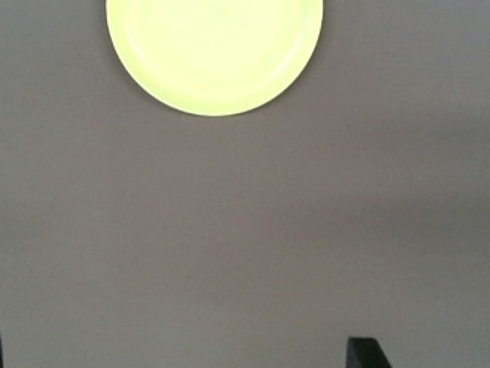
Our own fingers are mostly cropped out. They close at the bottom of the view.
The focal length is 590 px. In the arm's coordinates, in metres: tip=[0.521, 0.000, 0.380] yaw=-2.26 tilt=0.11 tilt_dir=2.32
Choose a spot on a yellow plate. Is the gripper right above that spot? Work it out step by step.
Yellow plate: at (214, 6)
Where the gripper would land: (209, 111)
Error right in the picture ~ 0.005 m
Error up in the picture ~ 0.093 m
Picture right, in the arm's axes = (cos(yaw), sin(yaw)) = (cos(-2.26), sin(-2.26)) = (-0.636, -0.772)
Picture up, in the arm's axes = (-sin(yaw), cos(yaw)) = (0.772, -0.636)
Move = error right * picture right + error up * picture up = 0.005 * (-0.636, -0.772) + 0.093 * (0.772, -0.636) = (0.069, -0.063) m
Goal = tip + move = (0.521, 0.000) + (0.069, -0.063) = (0.590, -0.063) m
Length of the move = sqrt(0.069**2 + (-0.063)**2) = 0.093 m
Lined up (within 0.02 m)? 0.093 >= 0.02, so no
